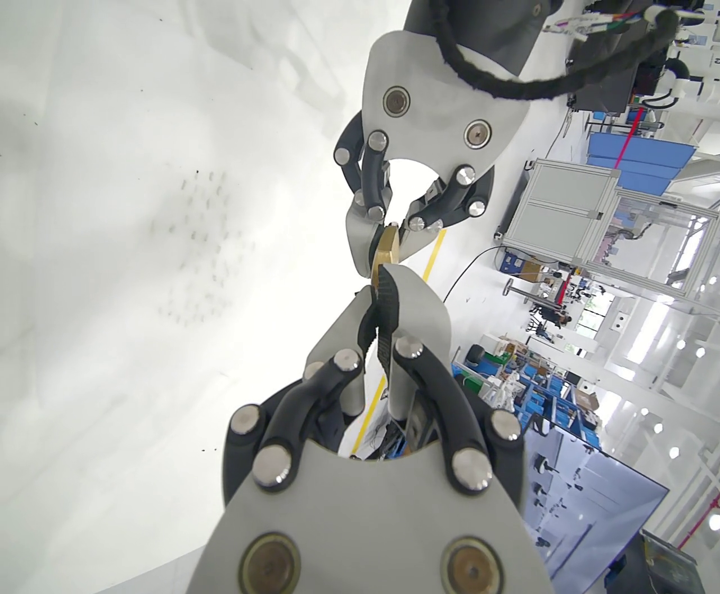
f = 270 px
1. I need to know if the tabletop @ (x=140, y=224) is closer than 2 feet to the camera.
yes
2. Nearer to camera: the surface at (x=587, y=216), or the surface at (x=148, y=441)?
the surface at (x=148, y=441)
3. distance from camera to the surface at (x=603, y=336)? (in feet)
16.2 feet
4. Where along the depth axis is the surface at (x=340, y=492), counting from the camera? (in feet)
0.2 feet
